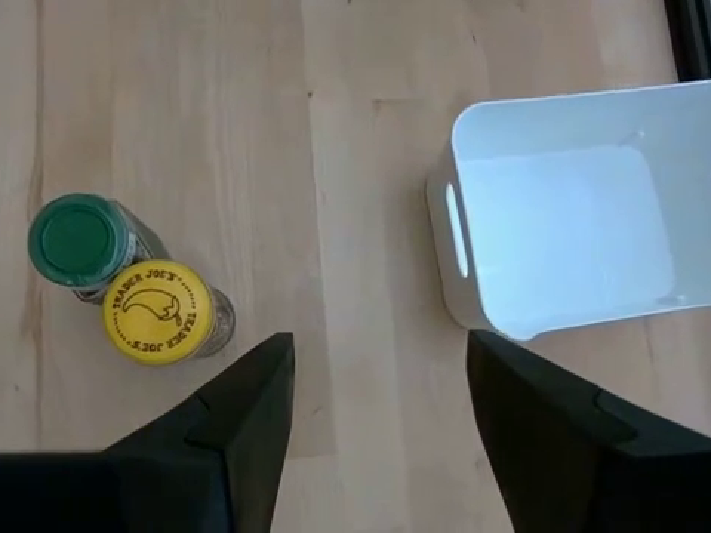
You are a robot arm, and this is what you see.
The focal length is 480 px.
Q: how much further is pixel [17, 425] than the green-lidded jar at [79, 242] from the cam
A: 7.8 centimetres
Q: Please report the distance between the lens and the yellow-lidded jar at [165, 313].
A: 21.4 centimetres
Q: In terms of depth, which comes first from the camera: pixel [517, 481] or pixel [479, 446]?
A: Pixel [517, 481]
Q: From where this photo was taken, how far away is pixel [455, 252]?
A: 29.9 centimetres
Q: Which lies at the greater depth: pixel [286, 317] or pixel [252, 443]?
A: Pixel [286, 317]
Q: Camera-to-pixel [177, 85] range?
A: 34.2 centimetres
